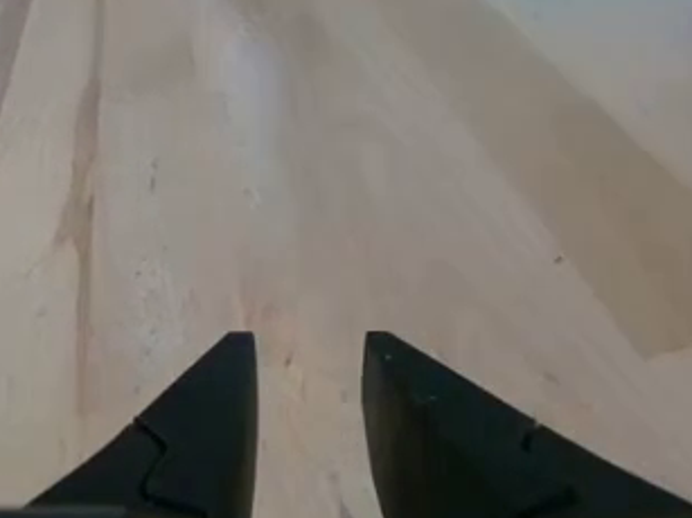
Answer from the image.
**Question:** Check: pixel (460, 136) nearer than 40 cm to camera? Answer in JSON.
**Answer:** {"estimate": true}

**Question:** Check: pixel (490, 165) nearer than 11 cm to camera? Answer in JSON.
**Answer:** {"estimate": false}

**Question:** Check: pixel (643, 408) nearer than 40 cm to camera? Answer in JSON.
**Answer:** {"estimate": true}

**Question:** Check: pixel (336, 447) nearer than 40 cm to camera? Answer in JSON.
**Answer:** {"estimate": true}

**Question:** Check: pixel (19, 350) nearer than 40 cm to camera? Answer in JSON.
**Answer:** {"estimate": true}

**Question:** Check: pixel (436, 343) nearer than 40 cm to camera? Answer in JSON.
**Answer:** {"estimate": true}

